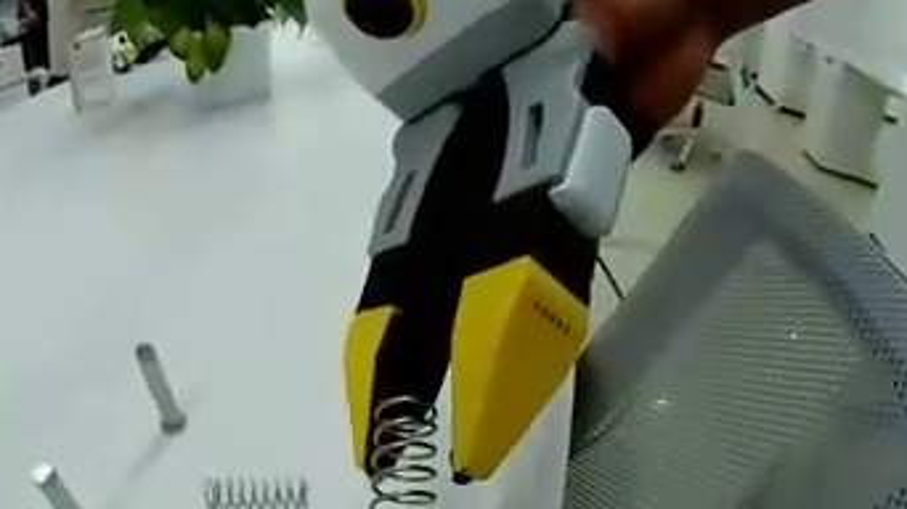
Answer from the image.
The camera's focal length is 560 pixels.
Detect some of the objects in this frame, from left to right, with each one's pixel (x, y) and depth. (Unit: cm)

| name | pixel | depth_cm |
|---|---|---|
| metal cylinder | [171, 414] | 29.3 |
| white cabinet | [786, 67] | 338.1 |
| white cabinet | [844, 125] | 248.4 |

